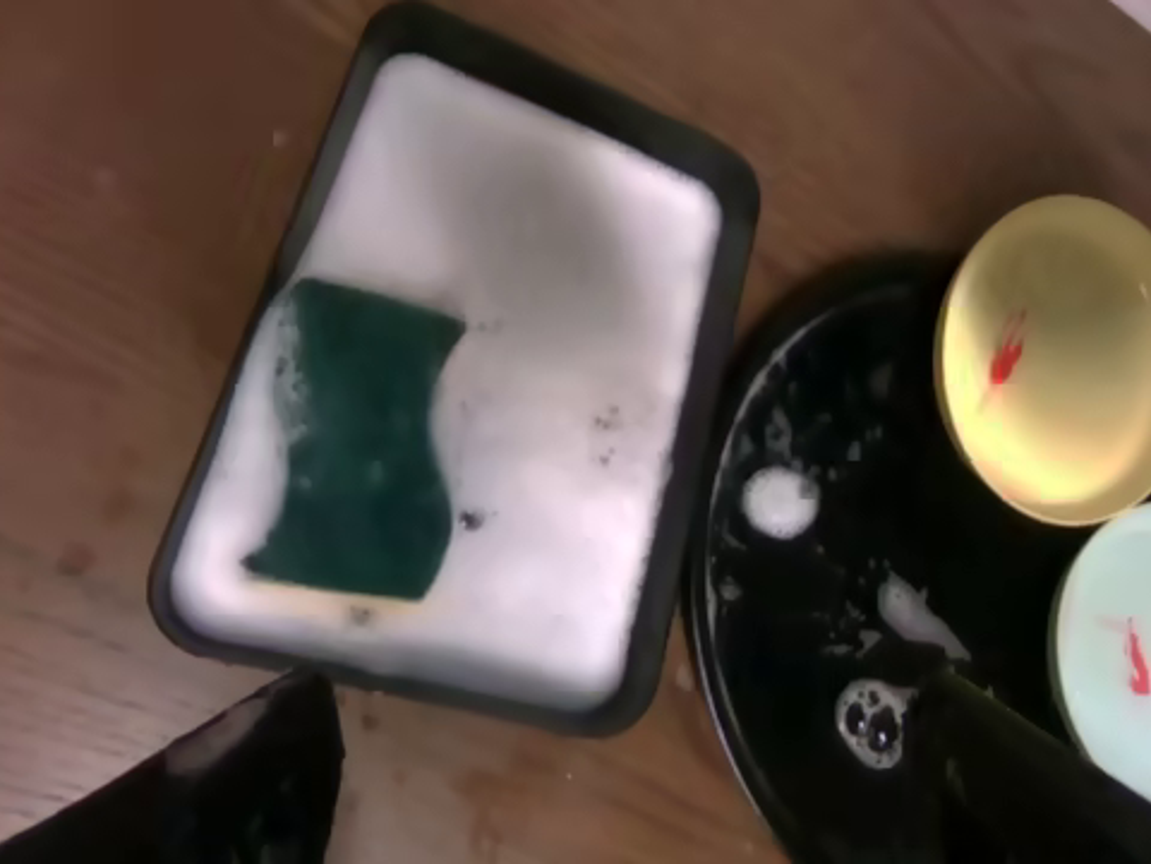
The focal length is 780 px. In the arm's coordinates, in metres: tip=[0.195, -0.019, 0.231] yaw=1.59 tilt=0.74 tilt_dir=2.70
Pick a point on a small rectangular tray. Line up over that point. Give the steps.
Small rectangular tray: at (504, 154)
Spot straight below the gripper: (396, 623)
Offset right in the image: about 0.034 m
Offset up in the image: about 0.205 m
Image right, in the arm's axes = (cos(yaw), sin(yaw)) = (cos(1.59), sin(1.59)) = (-0.019, 1.000)
Image up, in the arm's axes = (-sin(yaw), cos(yaw)) = (-1.000, -0.019)
Move = offset right * image right + offset up * image up = 0.034 * (-0.019, 1.000) + 0.205 * (-1.000, -0.019) = (-0.206, 0.030) m
New position = tip + move = (0.195, -0.019) + (-0.206, 0.030) = (-0.011, 0.011) m
Length of the move = sqrt((-0.206)^2 + 0.030^2) = 0.208 m
Lined up to begin with (within 0.02 m)? 0.208 >= 0.02, so no
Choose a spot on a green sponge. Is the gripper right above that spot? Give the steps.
Green sponge: at (360, 531)
Spot straight below the gripper: (396, 623)
Offset right in the image: about -0.016 m
Offset up in the image: about 0.034 m
Image right, in the arm's axes = (cos(yaw), sin(yaw)) = (cos(1.59), sin(1.59)) = (-0.019, 1.000)
Image up, in the arm's axes = (-sin(yaw), cos(yaw)) = (-1.000, -0.019)
Move = offset right * image right + offset up * image up = -0.016 * (-0.019, 1.000) + 0.034 * (-1.000, -0.019) = (-0.034, -0.017) m
New position = tip + move = (0.195, -0.019) + (-0.034, -0.017) = (0.161, -0.036) m
Length of the move = sqrt((-0.034)^2 + (-0.017)^2) = 0.038 m
Lined up (within 0.02 m)? 0.038 >= 0.02, so no
